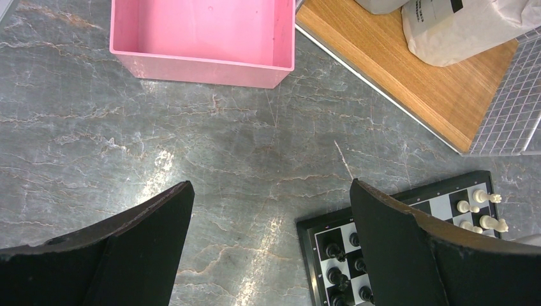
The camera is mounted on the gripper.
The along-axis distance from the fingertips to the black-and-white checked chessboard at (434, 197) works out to 9.9 centimetres.
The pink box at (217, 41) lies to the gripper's left.
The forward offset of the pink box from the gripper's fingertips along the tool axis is 20.6 centimetres.
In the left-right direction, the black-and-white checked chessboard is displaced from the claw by 20.8 centimetres right.
